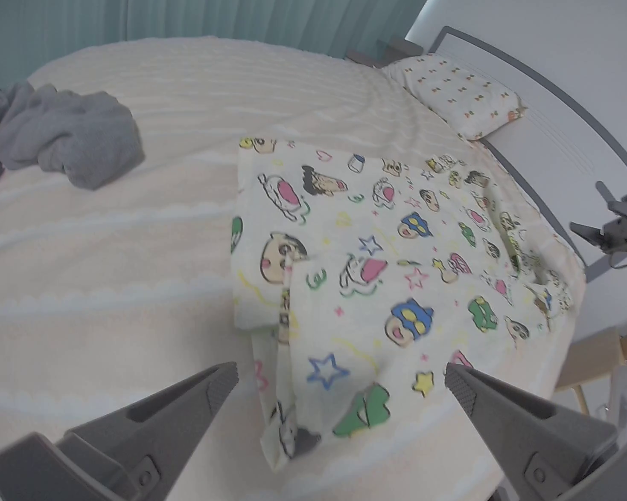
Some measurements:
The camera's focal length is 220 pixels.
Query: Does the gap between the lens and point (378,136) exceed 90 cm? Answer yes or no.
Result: no
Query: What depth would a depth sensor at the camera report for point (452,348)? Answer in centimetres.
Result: 17.4 cm
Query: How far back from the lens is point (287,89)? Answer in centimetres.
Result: 43.6 cm
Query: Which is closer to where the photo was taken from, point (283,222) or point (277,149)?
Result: point (283,222)
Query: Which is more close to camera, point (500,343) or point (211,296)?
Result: point (211,296)
